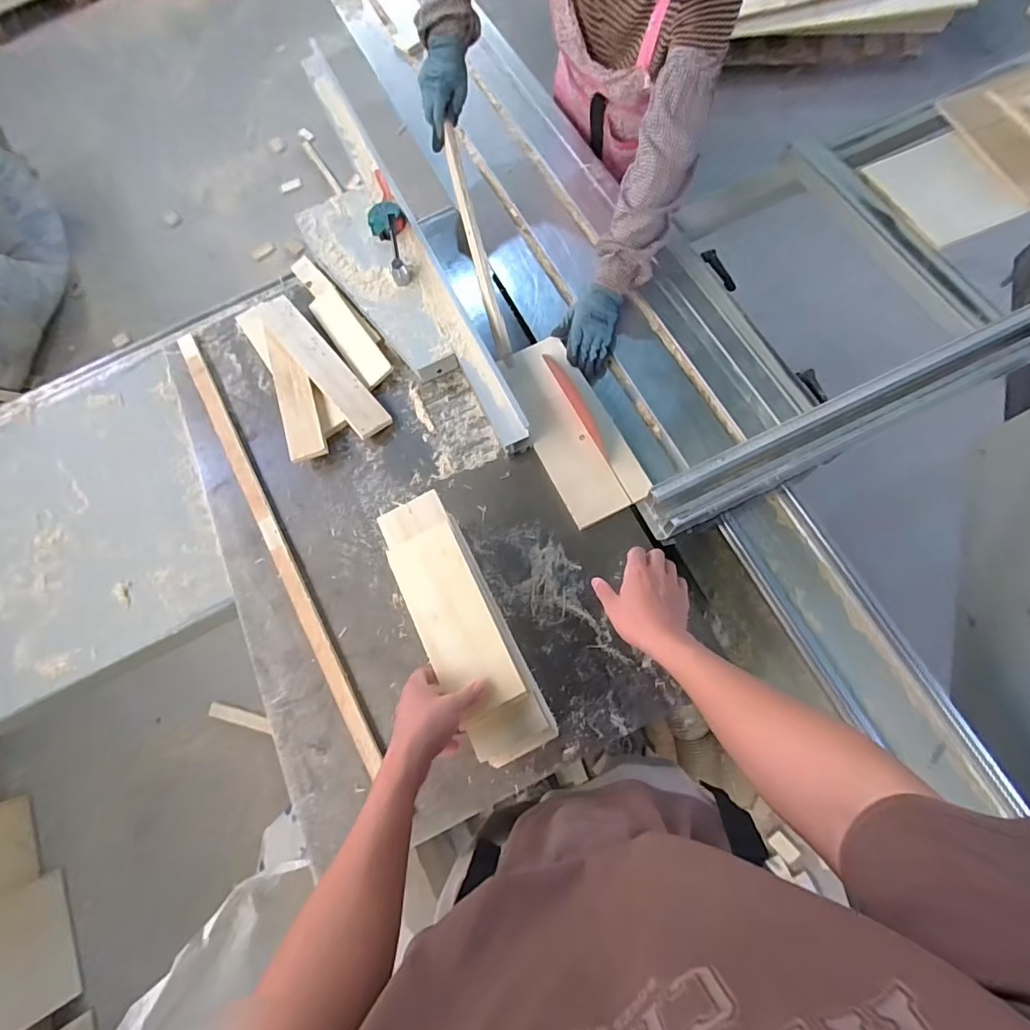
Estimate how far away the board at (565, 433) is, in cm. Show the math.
Edge pixels: (525, 347), (618, 512)
Real span: about 31.5 cm
Span in pixels = sqrt((618 - 525)^2 + (512 - 347)^2) = 189 px
Focal length: about 490 px
Depth = focal length * real span / span in pixels = 490 * 31.5 / 189 = 81.7 cm
